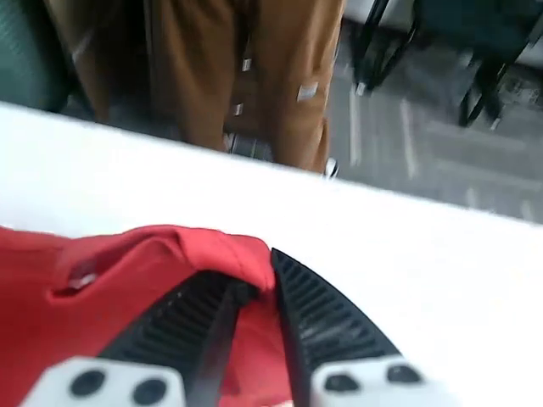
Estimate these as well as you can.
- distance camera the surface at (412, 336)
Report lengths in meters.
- 0.35 metres
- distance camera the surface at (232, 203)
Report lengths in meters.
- 0.40 metres
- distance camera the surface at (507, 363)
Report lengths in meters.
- 0.35 metres
